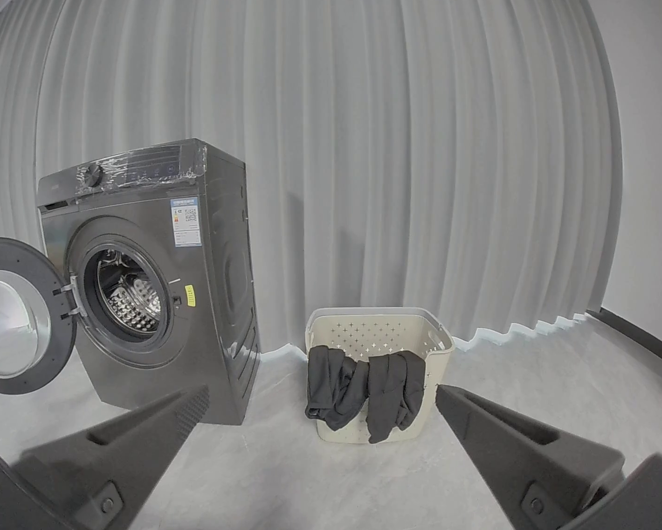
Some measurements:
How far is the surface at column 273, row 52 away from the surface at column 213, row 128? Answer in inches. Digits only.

15.5

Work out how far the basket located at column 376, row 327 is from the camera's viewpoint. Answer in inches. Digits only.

31.1

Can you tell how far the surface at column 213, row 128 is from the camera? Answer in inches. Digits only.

32.3

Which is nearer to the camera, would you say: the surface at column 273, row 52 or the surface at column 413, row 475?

surface at column 413, row 475

